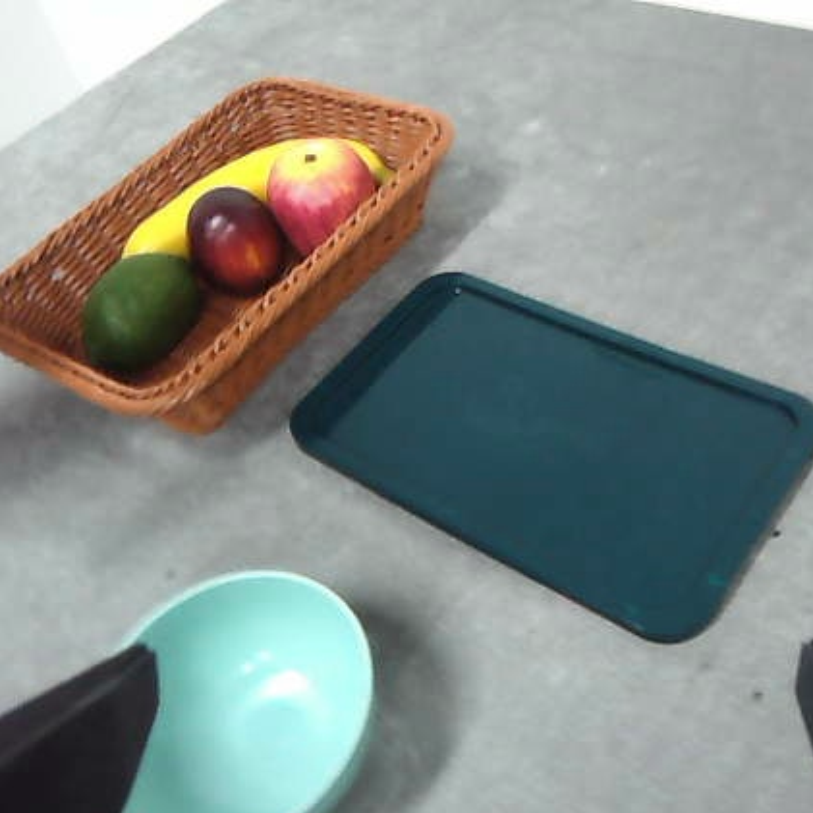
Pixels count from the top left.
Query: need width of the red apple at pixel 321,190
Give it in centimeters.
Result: 6.5 centimeters
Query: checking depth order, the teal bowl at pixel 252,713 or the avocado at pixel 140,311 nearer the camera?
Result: the teal bowl
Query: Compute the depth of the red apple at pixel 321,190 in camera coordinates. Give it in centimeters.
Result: 52.4 centimeters
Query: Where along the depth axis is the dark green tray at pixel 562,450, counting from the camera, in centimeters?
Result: 47.1 centimeters
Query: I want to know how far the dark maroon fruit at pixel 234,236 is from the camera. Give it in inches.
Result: 21.0 inches
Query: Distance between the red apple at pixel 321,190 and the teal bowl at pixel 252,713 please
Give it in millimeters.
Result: 305 millimeters
